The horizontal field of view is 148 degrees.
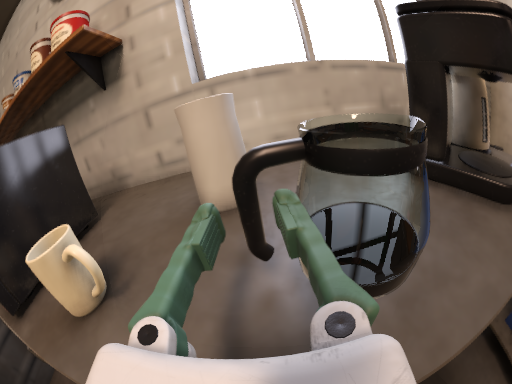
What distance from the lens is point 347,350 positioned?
0.030 m

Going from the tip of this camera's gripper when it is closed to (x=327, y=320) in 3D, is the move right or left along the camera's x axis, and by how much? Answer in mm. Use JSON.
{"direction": "right", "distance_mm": 26}

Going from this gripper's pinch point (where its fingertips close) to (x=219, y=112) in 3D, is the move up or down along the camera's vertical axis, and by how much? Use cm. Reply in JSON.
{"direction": "up", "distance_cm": 13.3}

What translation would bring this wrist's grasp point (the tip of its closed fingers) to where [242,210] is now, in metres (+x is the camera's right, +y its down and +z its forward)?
(-0.004, -0.003, 0.009)

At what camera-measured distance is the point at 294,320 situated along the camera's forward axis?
13.4cm

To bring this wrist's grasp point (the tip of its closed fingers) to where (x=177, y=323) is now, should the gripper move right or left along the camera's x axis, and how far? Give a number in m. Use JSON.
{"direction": "left", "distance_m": 0.028}

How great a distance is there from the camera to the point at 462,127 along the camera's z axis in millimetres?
268

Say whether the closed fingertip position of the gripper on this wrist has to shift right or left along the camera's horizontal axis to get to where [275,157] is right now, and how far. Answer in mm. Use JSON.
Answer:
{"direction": "right", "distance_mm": 18}

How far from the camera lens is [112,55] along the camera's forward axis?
416 millimetres

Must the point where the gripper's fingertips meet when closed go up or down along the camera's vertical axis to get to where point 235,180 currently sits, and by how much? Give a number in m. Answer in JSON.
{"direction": "up", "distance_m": 0.024}

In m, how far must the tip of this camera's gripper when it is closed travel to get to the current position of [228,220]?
0.167

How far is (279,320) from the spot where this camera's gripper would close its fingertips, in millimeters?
92

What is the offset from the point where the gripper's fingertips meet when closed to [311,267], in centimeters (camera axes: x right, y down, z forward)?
(2.8, 1.4, -6.1)

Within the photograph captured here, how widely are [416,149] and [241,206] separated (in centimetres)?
12.2

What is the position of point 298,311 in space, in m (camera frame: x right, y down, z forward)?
(0.035, 0.099, 0.141)

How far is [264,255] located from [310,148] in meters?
0.096

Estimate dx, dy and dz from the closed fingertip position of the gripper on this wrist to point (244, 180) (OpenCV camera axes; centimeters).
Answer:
(-0.2, -2.4, -0.2)

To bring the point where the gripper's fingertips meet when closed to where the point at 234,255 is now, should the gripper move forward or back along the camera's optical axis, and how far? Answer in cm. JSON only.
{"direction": "forward", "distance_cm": 8.8}

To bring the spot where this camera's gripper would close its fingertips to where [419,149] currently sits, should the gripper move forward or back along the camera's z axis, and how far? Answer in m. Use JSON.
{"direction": "back", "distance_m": 0.049}
